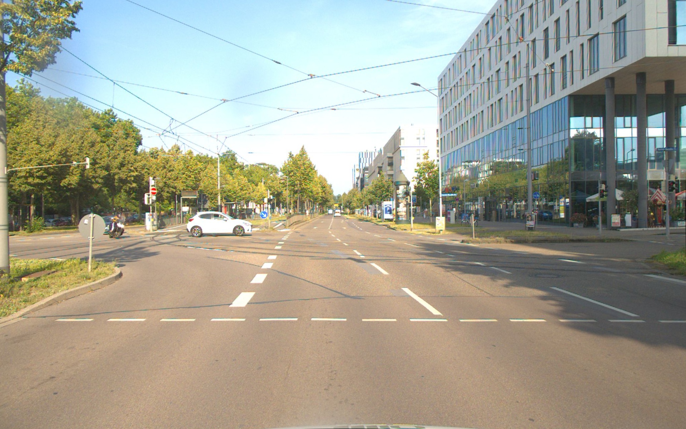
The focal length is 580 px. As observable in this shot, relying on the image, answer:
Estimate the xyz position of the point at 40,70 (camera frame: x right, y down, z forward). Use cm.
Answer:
(-505, -220, 944)

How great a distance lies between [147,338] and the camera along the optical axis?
6.95 meters

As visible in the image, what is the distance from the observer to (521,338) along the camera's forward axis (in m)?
6.87

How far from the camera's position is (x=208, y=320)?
26.4 feet

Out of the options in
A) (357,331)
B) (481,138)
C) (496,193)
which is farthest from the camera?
(481,138)

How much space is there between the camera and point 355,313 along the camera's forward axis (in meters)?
8.61

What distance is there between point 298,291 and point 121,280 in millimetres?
4254

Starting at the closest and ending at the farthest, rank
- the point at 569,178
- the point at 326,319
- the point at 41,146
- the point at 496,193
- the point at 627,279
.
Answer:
the point at 326,319
the point at 627,279
the point at 569,178
the point at 41,146
the point at 496,193

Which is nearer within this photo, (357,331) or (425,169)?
(357,331)

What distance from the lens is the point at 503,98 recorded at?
6786 cm

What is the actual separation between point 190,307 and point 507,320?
4778 millimetres

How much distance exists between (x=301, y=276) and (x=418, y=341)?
6741 mm

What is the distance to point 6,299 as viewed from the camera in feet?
30.9

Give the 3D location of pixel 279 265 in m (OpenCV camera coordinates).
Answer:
(-1.89, 1.41, 15.87)

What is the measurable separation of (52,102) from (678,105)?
70137 millimetres

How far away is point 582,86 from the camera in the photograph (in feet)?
151

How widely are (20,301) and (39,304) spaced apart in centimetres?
56

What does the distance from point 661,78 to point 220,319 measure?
4453cm

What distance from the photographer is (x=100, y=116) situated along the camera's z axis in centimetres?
7871

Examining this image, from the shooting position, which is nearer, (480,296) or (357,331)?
(357,331)

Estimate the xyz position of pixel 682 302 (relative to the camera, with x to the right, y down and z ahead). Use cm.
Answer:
(556, 146, 961)

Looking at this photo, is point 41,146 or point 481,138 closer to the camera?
point 41,146

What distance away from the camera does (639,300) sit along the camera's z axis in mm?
9782
